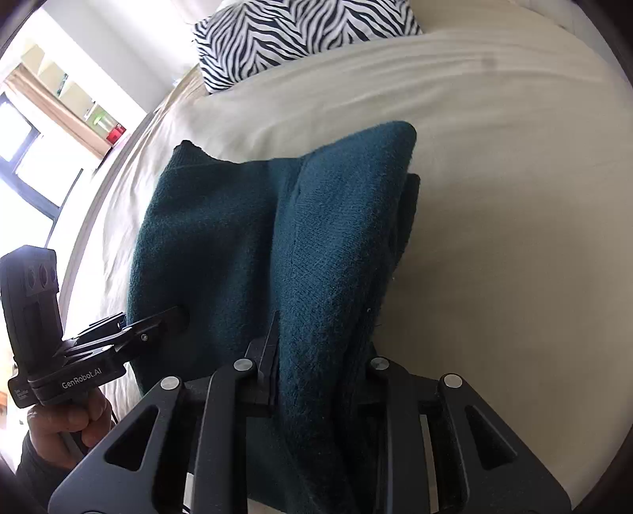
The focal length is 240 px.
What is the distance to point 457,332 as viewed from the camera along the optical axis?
12.7 centimetres

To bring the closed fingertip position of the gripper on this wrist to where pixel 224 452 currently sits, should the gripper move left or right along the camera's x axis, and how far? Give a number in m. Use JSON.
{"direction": "left", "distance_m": 0.021}

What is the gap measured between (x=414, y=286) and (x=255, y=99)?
0.423 meters

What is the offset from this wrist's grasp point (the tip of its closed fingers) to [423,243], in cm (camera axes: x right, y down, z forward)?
(8.0, -4.3, 3.1)

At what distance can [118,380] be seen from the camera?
0.228m

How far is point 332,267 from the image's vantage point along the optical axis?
0.274 feet

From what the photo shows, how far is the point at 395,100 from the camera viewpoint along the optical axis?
0.235 meters

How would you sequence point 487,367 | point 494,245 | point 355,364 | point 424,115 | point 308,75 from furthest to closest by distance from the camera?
point 308,75
point 424,115
point 494,245
point 487,367
point 355,364

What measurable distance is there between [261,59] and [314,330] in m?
0.638

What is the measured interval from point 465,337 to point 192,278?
184 millimetres

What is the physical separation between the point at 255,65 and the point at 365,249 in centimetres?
62.8

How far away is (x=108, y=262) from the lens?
0.371 m

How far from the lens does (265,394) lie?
0.231 ft

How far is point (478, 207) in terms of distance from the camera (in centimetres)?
15.1

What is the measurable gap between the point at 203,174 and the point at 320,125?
147mm

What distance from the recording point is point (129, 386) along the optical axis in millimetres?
215

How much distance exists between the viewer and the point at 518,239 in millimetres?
128

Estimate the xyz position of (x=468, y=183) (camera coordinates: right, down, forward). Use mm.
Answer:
(129, -56, 161)

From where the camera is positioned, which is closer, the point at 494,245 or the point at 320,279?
the point at 320,279

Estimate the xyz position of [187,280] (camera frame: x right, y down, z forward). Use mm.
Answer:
(-84, 19, 154)

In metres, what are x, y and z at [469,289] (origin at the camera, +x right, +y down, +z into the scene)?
(0.105, 0.024, 0.134)

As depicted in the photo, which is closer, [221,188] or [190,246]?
[190,246]

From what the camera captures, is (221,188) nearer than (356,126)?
Yes

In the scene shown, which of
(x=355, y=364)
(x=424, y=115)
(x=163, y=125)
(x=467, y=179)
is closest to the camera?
(x=355, y=364)

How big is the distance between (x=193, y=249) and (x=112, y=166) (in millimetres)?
1660

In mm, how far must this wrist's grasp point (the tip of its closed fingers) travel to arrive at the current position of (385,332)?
54

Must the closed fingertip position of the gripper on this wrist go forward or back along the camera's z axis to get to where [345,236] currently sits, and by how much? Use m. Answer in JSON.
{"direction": "back", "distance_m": 0.043}
